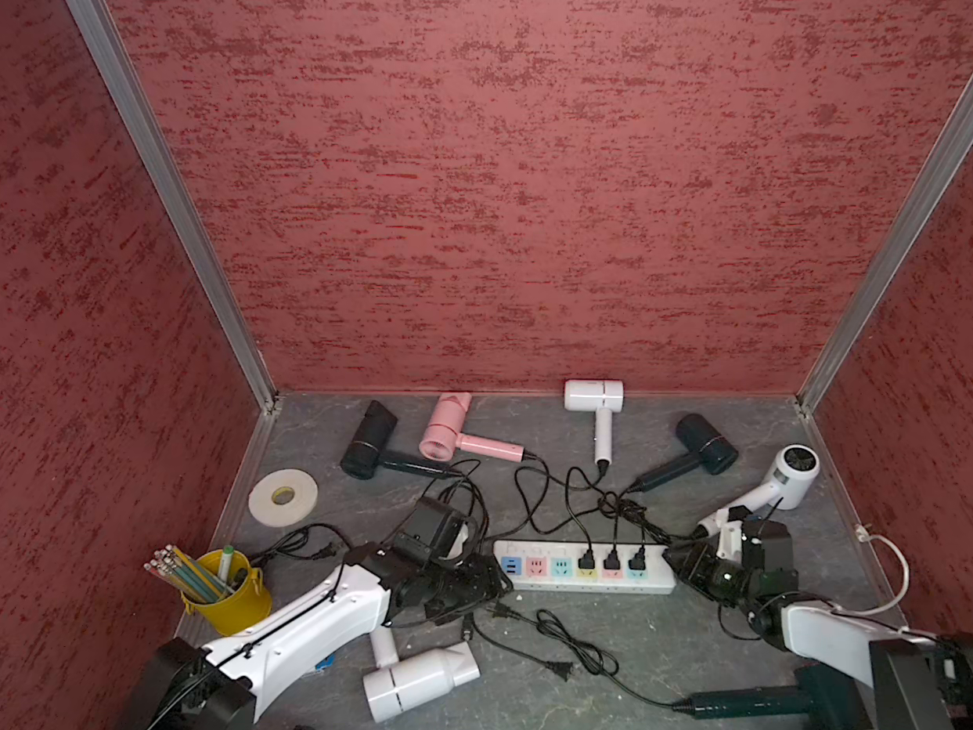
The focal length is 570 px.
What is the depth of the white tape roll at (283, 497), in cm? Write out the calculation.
Edges: (250, 497), (316, 497)
Physical size ~ 12.2 cm
Size in pixels = 316 - 250 = 66 px
Distance from the camera = focal length * physical size / size in pixels = 570 * 12.2 / 66 = 105.4 cm
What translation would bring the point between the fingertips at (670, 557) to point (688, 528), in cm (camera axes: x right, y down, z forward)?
5.6, -3.6, 8.5
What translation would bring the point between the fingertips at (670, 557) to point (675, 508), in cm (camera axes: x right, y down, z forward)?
4.2, -6.8, 11.5
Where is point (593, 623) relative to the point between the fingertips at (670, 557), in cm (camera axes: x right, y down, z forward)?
-13.0, 10.2, -2.3
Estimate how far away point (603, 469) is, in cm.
109.9
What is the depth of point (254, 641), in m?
0.477
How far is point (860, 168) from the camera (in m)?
0.891
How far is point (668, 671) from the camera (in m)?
0.869
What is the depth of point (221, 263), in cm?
101.7
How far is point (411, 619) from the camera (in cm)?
91.5
